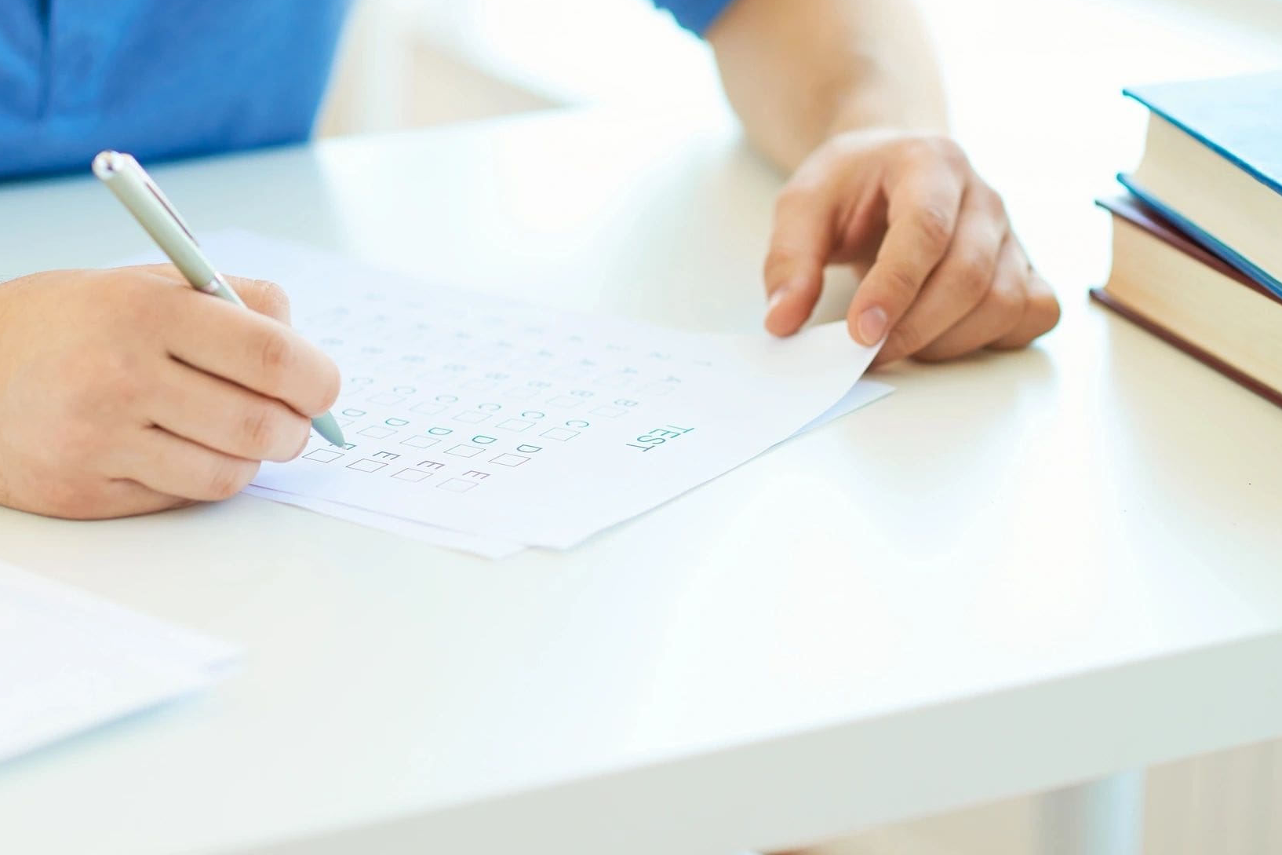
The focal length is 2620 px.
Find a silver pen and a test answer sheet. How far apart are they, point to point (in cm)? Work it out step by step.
Silver pen: at (178, 240), depth ≈ 81.1 cm
Test answer sheet: at (526, 404), depth ≈ 89.1 cm
Offset in the image plane ≈ 11.9 cm
Depth offset = 89.1 − 81.1 = 8.0 cm
Total distance = √(offset in the image plane² + depth offset²) = √(11.9² + 8.0²) = 14.3 cm
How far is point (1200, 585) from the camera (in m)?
0.777
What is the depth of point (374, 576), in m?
0.786
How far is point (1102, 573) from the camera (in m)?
0.783
